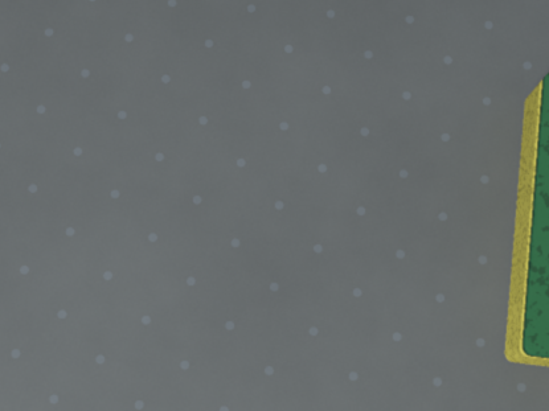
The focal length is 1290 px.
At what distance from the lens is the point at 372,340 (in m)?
0.483

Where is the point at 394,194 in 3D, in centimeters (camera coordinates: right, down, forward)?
(4.6, -0.4, 49.4)

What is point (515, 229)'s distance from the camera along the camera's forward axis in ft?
1.609

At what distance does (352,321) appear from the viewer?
0.484m

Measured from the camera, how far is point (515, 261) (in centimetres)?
48.4

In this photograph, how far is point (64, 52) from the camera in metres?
0.499

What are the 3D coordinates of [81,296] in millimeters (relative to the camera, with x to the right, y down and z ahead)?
(-72, 34, 481)

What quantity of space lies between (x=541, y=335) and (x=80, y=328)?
0.551 feet

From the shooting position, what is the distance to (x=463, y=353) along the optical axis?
0.484m

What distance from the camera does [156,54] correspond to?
50.1 centimetres

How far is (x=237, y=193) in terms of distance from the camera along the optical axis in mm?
492

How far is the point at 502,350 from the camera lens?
48.4cm

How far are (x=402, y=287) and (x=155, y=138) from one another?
110 millimetres

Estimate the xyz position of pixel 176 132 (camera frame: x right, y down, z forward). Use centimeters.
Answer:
(-3.8, -2.8, 49.5)
